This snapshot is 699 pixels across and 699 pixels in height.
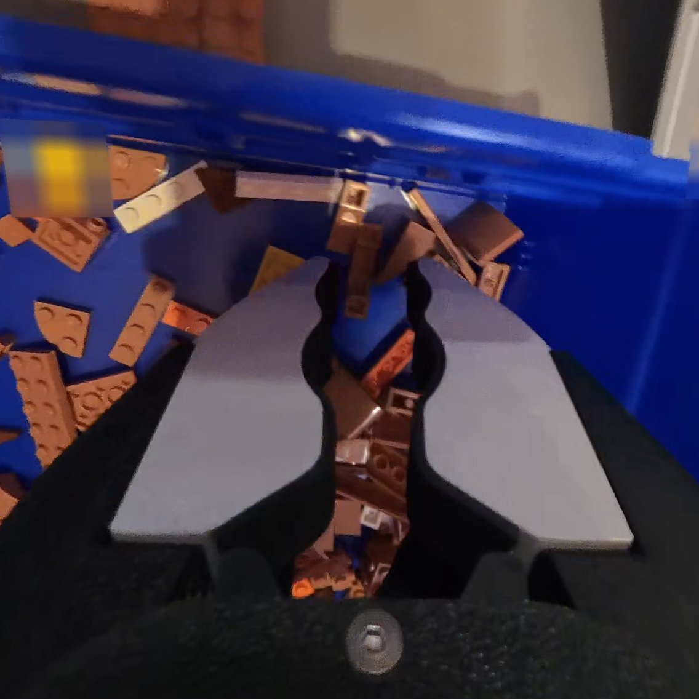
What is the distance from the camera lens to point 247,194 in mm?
147

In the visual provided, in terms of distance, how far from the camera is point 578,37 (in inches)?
5.70

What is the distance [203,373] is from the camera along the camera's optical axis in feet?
0.296

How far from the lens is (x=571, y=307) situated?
5.00 inches

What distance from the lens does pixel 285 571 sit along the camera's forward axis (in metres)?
0.200

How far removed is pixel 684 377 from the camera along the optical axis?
9.4cm

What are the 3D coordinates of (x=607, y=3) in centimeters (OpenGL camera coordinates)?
(8.2, 11.1, -14.1)

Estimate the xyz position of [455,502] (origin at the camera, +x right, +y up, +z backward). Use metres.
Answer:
(0.015, -0.020, -0.071)

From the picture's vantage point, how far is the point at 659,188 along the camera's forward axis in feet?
0.266

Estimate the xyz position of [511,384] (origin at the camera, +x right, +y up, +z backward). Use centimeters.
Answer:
(2.9, -0.6, -8.7)

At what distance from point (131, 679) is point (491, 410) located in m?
0.058

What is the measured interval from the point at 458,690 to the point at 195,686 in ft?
0.081

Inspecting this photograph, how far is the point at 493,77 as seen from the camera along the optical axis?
0.148m

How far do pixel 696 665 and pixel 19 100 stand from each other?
122 mm

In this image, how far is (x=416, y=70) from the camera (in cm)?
14.6
